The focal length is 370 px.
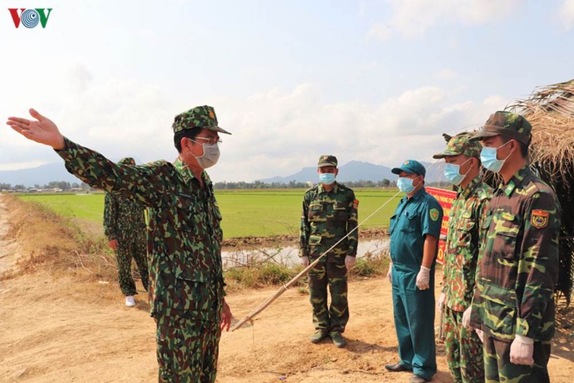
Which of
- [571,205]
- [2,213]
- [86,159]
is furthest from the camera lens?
[2,213]

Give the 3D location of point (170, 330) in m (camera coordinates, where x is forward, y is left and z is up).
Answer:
(2.05, 0.65, -0.78)

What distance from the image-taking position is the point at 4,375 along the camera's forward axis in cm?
375

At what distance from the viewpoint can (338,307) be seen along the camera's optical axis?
4305mm

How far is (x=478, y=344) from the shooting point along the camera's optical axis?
2549 mm

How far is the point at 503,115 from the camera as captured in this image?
216 centimetres

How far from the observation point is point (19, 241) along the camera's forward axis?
45.6 feet

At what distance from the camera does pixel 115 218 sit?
5.76m

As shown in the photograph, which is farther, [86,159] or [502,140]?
[502,140]

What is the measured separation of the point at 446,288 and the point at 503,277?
0.90 m

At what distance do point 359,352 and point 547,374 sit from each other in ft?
7.55

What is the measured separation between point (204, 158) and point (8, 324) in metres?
4.94

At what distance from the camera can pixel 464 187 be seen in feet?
9.76

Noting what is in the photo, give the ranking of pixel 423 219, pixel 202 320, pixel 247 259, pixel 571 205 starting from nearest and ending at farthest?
pixel 202 320 < pixel 423 219 < pixel 571 205 < pixel 247 259

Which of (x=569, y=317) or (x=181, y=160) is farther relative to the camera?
(x=569, y=317)

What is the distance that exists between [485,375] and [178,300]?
5.98 ft

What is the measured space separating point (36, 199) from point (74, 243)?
37.6m

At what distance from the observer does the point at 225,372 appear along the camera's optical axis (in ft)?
12.1

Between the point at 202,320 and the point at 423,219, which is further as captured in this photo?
the point at 423,219

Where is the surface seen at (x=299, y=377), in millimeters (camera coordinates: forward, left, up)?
(3541, -119, -1802)

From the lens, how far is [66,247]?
32.0ft

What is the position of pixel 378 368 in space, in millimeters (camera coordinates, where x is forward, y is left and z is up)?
(3686, -922, -1783)

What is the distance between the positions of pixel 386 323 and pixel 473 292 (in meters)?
2.50
